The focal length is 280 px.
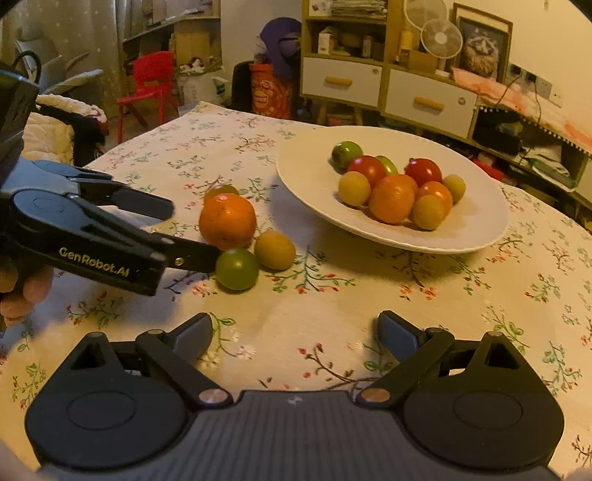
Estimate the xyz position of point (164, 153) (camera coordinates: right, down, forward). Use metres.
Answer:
(-0.175, -0.134, 0.329)

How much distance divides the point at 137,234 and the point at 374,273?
14.6 cm

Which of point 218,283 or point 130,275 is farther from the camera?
point 218,283

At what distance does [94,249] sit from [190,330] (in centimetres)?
5.1

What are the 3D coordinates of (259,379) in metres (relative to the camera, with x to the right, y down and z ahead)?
(-0.018, 0.065, 0.130)

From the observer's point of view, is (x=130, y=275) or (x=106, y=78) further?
(x=106, y=78)

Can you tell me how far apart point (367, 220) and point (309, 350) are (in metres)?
0.105

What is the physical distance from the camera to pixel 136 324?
15.2 cm

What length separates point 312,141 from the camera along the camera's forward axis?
26.2cm

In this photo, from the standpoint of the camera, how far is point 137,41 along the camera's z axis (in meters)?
1.424

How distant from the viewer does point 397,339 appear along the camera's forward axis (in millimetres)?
108

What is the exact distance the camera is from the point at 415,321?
153mm

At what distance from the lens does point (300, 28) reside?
1.005m

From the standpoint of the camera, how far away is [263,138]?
35.1 centimetres

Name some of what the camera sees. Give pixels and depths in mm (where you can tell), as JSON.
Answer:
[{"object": "red chair", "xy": [147, 85], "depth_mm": 1290}, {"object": "green fruit", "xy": [236, 269], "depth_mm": 162}, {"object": "white plate", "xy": [473, 229], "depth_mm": 175}, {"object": "tan fruit", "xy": [275, 249], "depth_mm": 177}, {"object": "yellow-green fruit", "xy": [221, 191]}]

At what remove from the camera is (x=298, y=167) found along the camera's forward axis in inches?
8.98

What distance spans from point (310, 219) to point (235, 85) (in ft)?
4.403

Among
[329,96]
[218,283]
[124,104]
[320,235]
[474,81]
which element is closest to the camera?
[218,283]
